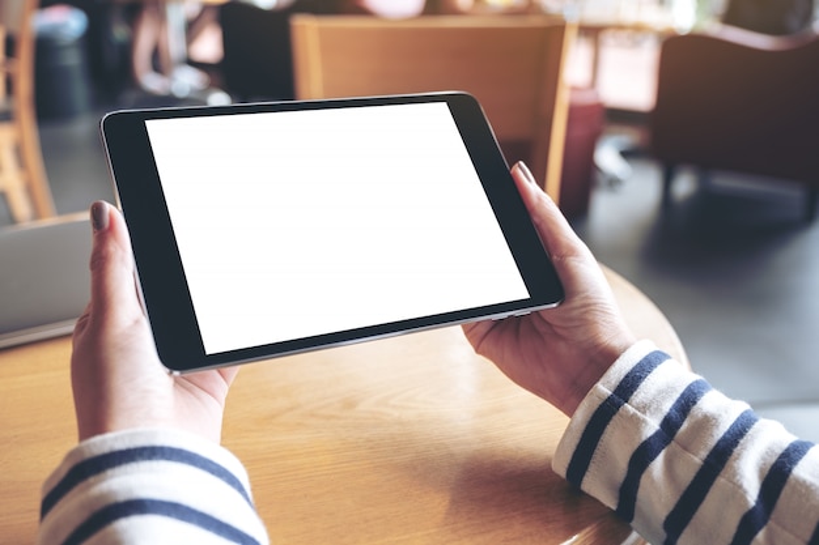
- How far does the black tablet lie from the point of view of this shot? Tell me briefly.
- 57.4 centimeters.
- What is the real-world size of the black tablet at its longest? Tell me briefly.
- Maybe 21.0 centimeters.
